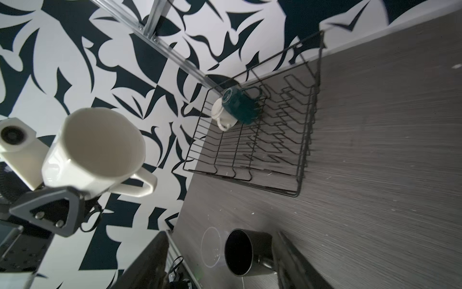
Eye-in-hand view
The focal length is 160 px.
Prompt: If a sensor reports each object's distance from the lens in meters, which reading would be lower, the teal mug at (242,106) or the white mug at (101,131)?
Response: The white mug.

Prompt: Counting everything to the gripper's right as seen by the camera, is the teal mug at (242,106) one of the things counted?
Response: Yes.

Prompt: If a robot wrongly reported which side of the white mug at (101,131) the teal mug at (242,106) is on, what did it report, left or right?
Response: Left.

